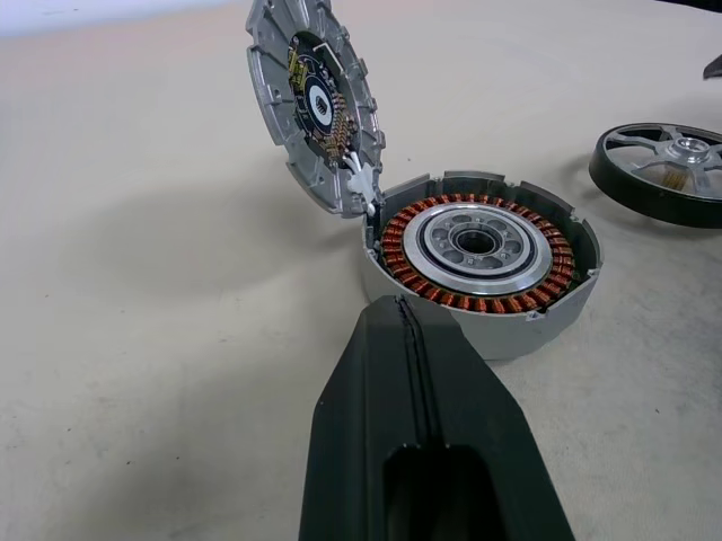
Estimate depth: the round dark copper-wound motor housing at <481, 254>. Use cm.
Approximately 18.2 centimetres.
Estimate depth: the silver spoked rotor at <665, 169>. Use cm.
Approximately 21.5 centimetres.
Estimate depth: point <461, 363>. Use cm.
Approximately 7.0 centimetres.
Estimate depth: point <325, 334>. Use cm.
Approximately 17.2 centimetres.
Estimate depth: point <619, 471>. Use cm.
Approximately 12.9 centimetres.
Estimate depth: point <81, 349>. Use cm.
Approximately 16.8 centimetres.
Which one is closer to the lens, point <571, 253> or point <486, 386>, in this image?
It looks like point <486, 386> is nearer.
